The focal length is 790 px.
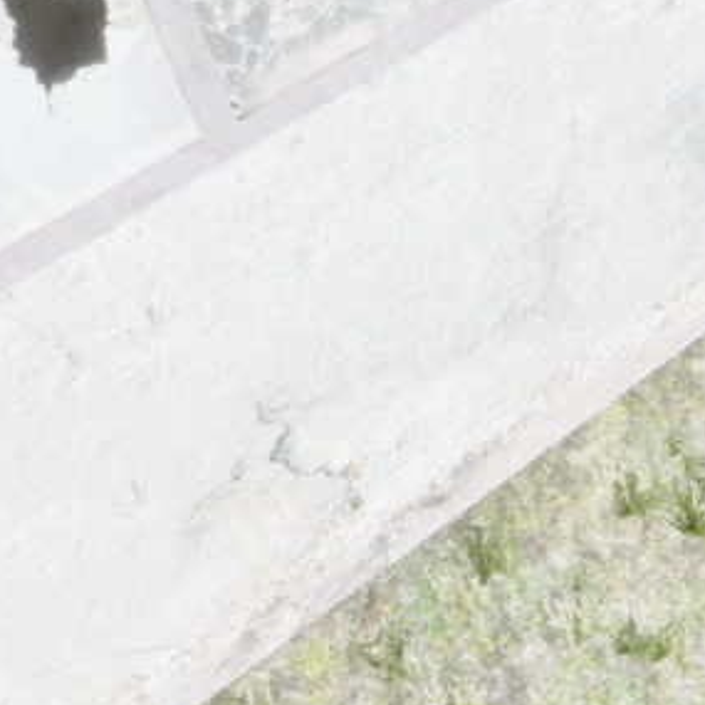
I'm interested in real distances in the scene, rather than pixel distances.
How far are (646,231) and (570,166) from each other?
0.82m

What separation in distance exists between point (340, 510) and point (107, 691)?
1.45 metres

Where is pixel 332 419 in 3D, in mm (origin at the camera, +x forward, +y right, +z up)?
(3945, -120, -306)

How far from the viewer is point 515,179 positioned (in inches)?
152

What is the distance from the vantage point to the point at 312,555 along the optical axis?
14.2 feet

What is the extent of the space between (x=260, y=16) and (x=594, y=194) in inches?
387

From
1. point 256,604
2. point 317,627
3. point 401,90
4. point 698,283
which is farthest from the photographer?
point 698,283

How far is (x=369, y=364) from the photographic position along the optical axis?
12.8ft

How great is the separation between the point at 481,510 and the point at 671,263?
5.92ft

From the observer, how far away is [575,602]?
437cm

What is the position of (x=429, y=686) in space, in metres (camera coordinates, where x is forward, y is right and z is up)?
(4.22, 0.34, -1.61)

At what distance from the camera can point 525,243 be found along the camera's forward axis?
13.5ft

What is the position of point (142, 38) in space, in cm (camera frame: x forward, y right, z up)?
(880, -250, 375)

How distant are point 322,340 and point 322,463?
2.35 ft

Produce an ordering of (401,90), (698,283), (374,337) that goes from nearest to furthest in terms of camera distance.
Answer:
(401,90), (374,337), (698,283)

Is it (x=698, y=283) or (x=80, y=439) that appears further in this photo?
(x=698, y=283)

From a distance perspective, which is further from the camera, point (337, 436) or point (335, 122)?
point (337, 436)

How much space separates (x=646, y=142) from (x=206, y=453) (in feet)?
9.01

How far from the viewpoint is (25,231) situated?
2.76 m

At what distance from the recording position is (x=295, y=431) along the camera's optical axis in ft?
12.6

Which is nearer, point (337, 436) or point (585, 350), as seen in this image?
point (337, 436)

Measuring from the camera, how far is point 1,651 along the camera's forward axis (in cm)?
347

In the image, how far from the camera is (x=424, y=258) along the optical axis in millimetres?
3782
